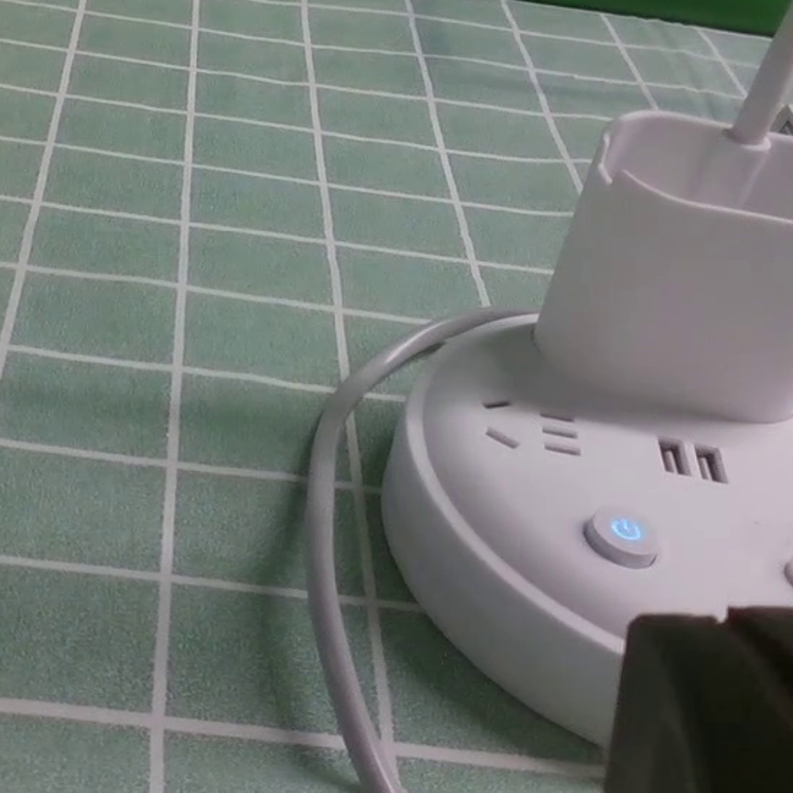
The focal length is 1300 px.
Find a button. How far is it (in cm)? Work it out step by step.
Position in the image: (620, 535)
Edges: (588, 520), (655, 554)
Span in the image = √((655 - 588)² + (554 - 520)²) = 75 px
True span ≈ 1.6 cm
Distance = focal length × true span / span in the image = 1300 × 1.6 / 75 = 27.7 cm
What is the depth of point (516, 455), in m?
0.31
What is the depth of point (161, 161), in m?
0.48
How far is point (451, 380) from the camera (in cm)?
33.4
